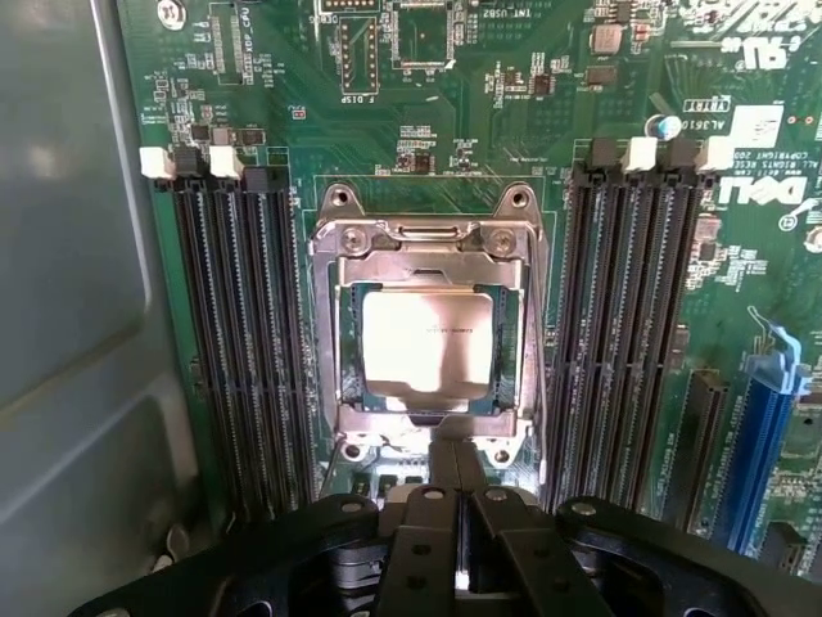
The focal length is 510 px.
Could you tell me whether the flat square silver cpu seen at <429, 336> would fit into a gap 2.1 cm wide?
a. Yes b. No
b
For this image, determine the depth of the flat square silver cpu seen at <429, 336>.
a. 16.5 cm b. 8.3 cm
a
